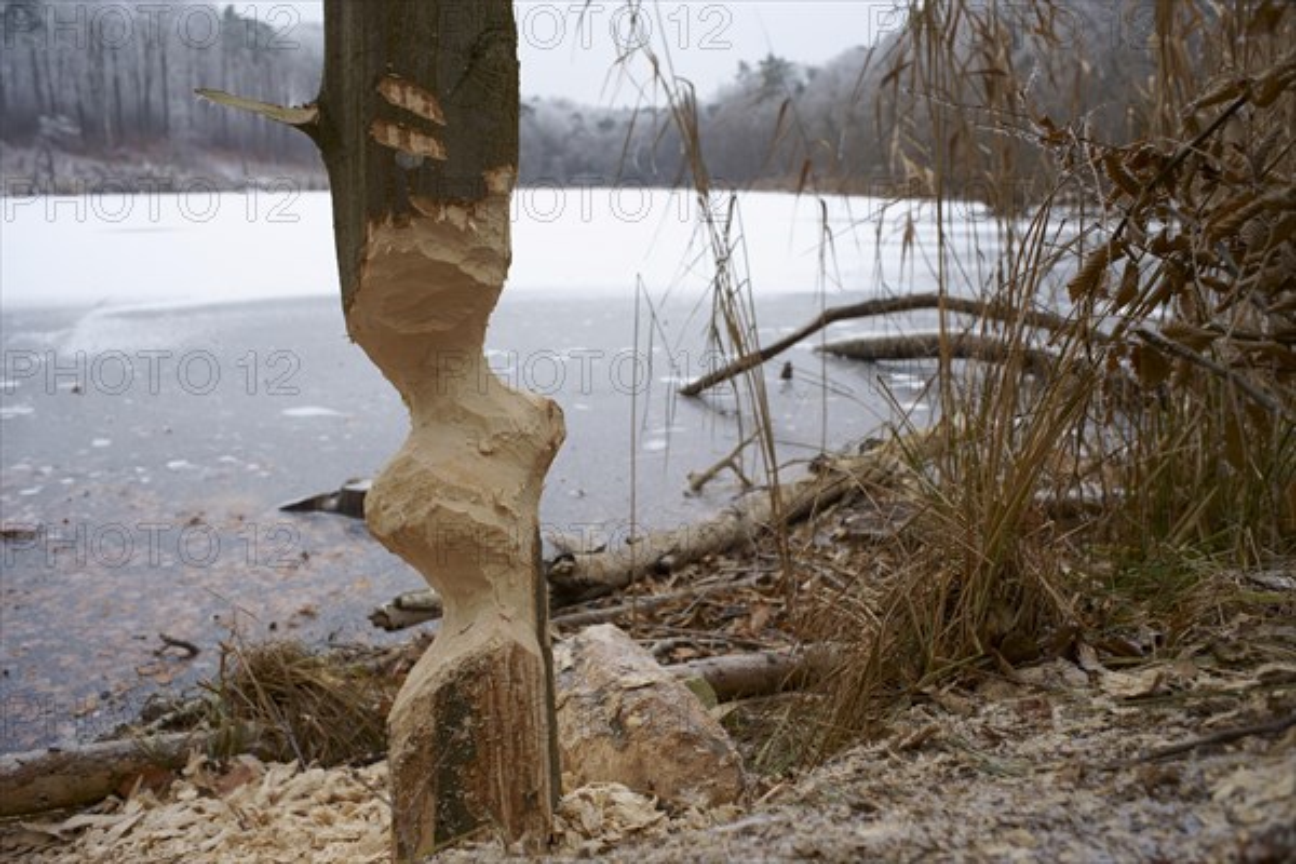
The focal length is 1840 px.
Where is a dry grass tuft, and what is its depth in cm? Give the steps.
Location: (305, 703)
Endpoints: (206, 685), (385, 720)
Apparent size = sqrt((385 - 206)**2 + (720 - 685)**2) = 182 px
Real size ~ 31.6 cm
Distance = focal length * real size / apparent size = 1840 * 31.6 / 182 = 319.5 cm
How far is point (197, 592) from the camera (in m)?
3.948
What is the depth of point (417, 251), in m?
2.418
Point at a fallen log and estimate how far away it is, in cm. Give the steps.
Location: (577, 616)
Endpoints: (370, 616), (759, 577)
Apparent size = sqrt((759 - 370)**2 + (616 - 577)**2) = 391 px
Real size ~ 77.2 cm
Distance = focal length * real size / apparent size = 1840 * 77.2 / 391 = 363.3 cm
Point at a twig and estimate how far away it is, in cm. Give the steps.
Location: (649, 603)
Endpoints: (554, 623), (763, 577)
Apparent size = sqrt((763 - 554)**2 + (623 - 577)**2) = 214 px
Real size ~ 42.0 cm
Distance = focal length * real size / apparent size = 1840 * 42.0 / 214 = 361.1 cm
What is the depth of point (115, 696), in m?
3.488
